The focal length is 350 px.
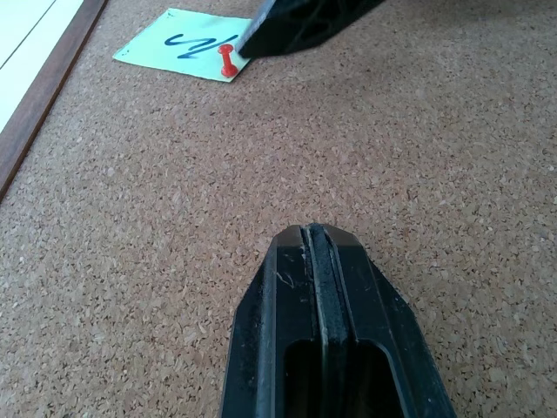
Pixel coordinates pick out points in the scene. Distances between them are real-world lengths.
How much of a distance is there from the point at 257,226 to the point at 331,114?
0.189 feet

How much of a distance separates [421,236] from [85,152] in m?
0.141

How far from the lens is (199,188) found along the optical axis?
129 millimetres

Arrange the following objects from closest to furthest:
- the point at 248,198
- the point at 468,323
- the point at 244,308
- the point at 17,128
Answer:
1. the point at 244,308
2. the point at 468,323
3. the point at 248,198
4. the point at 17,128

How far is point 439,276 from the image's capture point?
0.098 meters

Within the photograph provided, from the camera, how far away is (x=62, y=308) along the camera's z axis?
111mm

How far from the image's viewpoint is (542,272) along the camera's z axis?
0.094m

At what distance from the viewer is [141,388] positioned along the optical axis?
0.309 ft

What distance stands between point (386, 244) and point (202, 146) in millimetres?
82

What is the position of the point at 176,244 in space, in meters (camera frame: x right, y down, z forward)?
(-0.035, 0.012, 0.118)

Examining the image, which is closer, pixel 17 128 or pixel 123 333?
pixel 123 333

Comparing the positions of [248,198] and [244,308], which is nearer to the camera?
[244,308]

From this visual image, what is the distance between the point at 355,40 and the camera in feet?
0.535

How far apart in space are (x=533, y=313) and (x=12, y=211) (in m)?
0.185

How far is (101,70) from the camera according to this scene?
185mm

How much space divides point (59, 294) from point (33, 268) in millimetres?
18

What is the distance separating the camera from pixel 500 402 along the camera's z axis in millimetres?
80

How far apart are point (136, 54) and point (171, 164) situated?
90 mm

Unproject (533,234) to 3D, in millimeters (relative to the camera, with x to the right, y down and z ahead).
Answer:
(75, 7, 100)

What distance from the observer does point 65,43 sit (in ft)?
0.665

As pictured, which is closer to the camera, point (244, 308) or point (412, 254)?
point (244, 308)

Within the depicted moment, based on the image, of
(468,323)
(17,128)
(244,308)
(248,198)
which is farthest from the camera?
(17,128)

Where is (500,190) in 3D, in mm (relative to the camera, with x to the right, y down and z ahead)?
(72, -6, 110)
